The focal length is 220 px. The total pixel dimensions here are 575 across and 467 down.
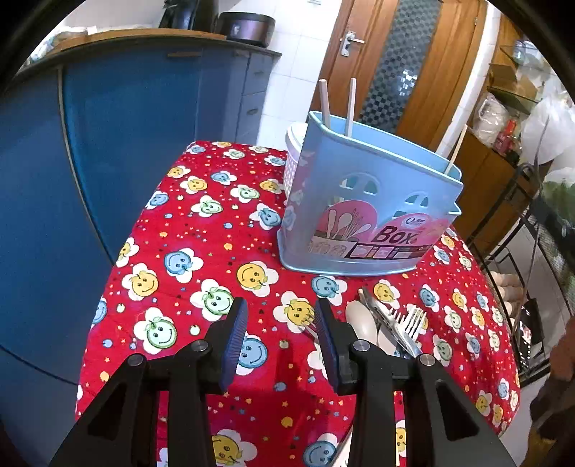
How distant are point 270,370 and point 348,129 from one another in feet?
0.688

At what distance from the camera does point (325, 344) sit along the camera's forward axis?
0.284 feet

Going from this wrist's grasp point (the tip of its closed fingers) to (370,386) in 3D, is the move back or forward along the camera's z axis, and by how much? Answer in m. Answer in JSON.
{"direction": "back", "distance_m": 0.075}

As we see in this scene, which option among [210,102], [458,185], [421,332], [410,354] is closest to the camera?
[458,185]

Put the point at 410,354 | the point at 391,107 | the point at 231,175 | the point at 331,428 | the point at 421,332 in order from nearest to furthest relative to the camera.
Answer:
1. the point at 331,428
2. the point at 410,354
3. the point at 421,332
4. the point at 231,175
5. the point at 391,107

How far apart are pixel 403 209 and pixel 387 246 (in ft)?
0.169

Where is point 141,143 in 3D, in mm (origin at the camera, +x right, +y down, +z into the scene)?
(-368, -264, 444)

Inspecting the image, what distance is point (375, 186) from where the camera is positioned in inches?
5.91

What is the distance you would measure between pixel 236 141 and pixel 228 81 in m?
0.407

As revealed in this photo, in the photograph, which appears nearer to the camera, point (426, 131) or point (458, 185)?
point (458, 185)

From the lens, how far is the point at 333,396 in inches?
5.74

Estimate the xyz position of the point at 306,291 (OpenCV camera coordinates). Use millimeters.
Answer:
(23, 45, 212)

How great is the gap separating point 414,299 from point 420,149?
6.87 inches

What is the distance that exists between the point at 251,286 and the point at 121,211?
49.7 cm

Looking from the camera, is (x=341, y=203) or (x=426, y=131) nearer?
(x=341, y=203)

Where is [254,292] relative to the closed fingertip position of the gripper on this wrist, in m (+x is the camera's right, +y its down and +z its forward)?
(-0.026, 0.009, 0.068)

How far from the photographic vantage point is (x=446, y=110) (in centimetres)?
90.1

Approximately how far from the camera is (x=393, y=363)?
0.067 meters

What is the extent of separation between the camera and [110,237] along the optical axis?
1.495 feet

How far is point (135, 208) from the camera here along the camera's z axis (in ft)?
1.738

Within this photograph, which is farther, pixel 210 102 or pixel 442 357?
pixel 210 102

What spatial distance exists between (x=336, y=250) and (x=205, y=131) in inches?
30.73

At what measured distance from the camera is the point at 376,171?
0.141 metres

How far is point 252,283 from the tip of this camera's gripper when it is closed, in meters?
0.080

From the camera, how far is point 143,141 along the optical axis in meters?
0.451

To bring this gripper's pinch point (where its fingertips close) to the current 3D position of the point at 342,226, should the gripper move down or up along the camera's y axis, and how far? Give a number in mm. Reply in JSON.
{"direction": "up", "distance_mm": 50}

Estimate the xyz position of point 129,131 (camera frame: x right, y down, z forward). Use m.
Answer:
(-0.366, -0.271, 0.384)
